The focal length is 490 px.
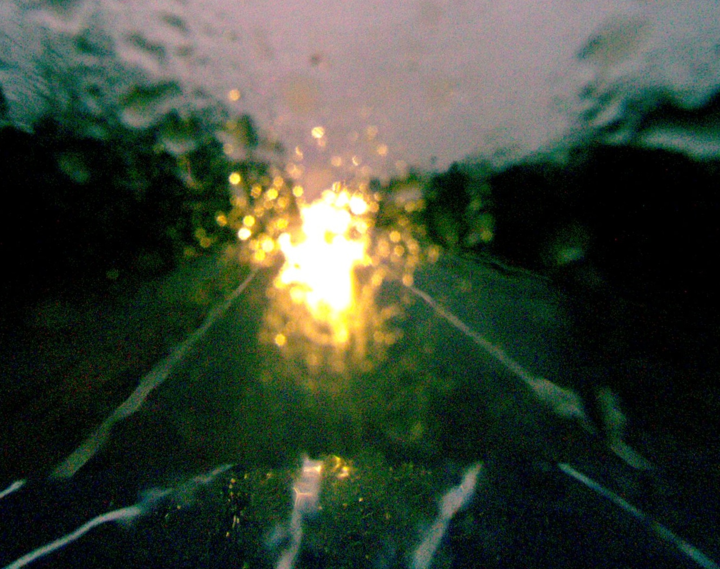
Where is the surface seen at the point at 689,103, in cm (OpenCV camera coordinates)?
(848, -472, 1313)

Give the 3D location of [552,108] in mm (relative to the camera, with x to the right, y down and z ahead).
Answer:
(6355, -5901, 16526)

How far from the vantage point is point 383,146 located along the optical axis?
244 centimetres

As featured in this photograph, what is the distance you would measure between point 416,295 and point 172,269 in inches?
389

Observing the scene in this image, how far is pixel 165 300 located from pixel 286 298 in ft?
9.54

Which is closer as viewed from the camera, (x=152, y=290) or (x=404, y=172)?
(x=404, y=172)

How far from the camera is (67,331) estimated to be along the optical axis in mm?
7896

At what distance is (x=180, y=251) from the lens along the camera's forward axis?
21.4 metres

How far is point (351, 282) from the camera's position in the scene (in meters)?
11.4

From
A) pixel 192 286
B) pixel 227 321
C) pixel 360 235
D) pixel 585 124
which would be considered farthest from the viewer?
pixel 360 235

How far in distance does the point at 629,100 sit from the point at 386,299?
33.1 feet

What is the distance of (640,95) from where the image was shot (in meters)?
13.6

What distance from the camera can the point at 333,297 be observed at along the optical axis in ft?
31.2

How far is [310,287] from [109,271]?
22.6 ft

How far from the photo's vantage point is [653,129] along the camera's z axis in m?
13.6

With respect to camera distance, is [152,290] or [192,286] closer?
[152,290]

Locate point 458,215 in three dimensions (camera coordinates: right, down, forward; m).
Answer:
(6.34, -4.65, 33.11)

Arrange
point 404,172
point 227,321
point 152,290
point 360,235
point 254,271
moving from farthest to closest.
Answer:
point 360,235, point 254,271, point 152,290, point 227,321, point 404,172

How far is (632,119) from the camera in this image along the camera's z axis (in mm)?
13461

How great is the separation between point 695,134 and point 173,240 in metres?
18.8

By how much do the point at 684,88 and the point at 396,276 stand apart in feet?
28.1

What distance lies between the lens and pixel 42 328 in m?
8.28

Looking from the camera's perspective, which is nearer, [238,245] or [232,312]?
[232,312]
